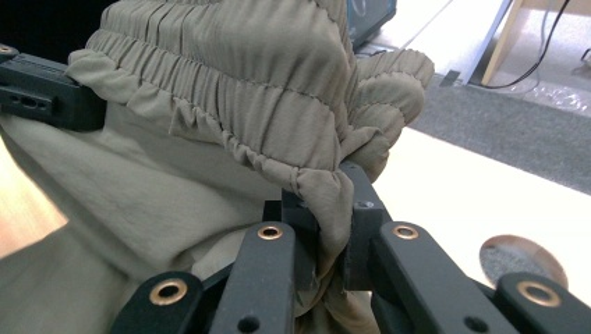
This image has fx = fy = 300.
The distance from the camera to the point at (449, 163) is 26.3 cm.
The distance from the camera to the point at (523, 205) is 22.8 cm.
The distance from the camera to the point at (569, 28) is 146.8 cm.
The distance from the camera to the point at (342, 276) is 8.4 cm.
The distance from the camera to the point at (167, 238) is 11.2 cm.
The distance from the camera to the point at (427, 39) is 159.5 cm.
